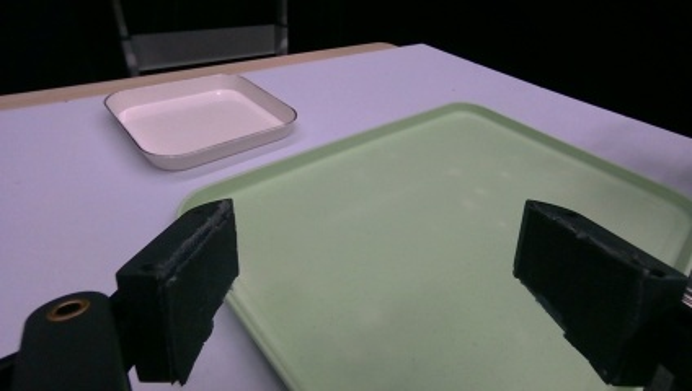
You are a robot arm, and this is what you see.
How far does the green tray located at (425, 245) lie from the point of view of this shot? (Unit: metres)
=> ~0.258 metres
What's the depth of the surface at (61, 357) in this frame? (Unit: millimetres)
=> ~49 millimetres
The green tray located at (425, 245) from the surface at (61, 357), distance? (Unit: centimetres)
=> ~23.1 centimetres
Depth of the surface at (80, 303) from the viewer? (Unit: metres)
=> ~0.061 metres
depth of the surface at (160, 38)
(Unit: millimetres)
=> ~1614 millimetres
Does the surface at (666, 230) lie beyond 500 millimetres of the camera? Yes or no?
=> no
